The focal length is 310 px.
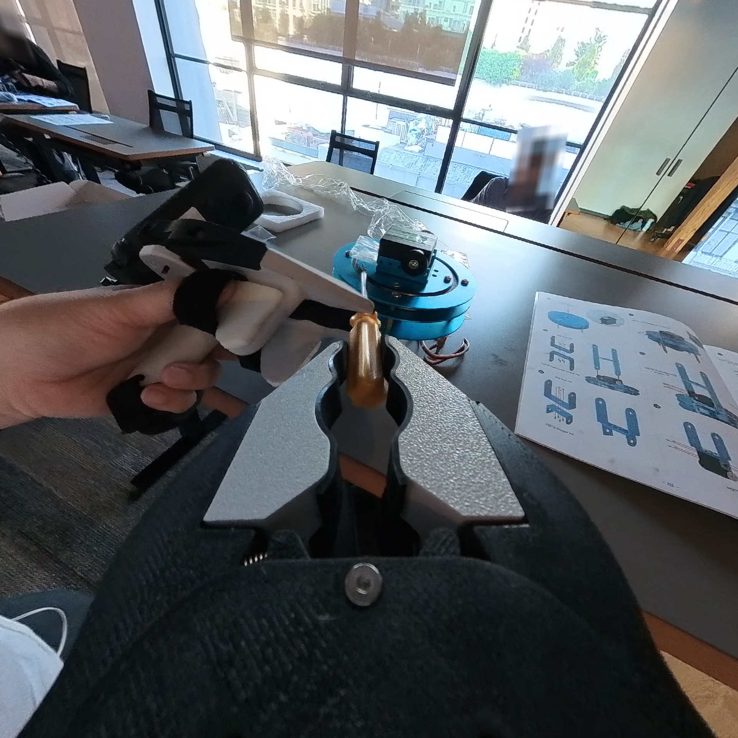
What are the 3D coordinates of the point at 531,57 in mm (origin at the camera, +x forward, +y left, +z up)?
(2567, -1350, 2586)

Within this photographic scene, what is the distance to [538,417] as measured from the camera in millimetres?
260

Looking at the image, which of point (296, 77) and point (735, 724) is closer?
point (735, 724)

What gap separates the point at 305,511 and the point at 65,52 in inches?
276.50

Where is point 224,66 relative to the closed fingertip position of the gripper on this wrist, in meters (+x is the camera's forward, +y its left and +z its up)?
(3.433, 1.670, 3.488)

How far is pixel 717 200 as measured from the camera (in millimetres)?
2139

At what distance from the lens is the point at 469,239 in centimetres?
55.9

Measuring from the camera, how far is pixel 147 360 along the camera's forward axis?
18.2cm

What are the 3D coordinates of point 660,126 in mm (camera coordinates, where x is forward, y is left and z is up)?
(2074, -1956, 1626)

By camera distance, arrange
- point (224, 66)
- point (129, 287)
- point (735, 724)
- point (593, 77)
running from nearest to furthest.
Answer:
point (129, 287) → point (735, 724) → point (593, 77) → point (224, 66)

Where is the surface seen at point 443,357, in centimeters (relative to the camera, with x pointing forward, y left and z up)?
(28.5, -6.9, 1.0)

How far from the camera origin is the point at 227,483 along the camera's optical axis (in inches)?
2.78

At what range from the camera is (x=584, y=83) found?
2.536 metres

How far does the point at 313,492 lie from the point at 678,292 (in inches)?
28.05

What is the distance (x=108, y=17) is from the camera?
346.7cm

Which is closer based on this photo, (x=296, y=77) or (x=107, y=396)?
(x=107, y=396)

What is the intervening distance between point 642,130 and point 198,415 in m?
3.310

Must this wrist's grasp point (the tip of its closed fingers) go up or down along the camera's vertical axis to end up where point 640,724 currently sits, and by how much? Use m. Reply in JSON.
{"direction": "down", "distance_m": 0.056}

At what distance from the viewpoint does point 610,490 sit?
0.716 ft

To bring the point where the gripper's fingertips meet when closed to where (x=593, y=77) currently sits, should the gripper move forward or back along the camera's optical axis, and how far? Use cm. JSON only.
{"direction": "forward", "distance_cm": 234.1}

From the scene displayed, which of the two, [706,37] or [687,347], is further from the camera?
[706,37]

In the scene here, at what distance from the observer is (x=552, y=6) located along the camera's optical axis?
237.5 cm

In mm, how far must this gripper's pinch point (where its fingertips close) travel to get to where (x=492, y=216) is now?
682

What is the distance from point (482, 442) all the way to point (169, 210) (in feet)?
0.808

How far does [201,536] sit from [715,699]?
1.872 meters

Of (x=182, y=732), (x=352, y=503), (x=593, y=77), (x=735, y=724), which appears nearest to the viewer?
(x=182, y=732)

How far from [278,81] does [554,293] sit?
448.9 centimetres
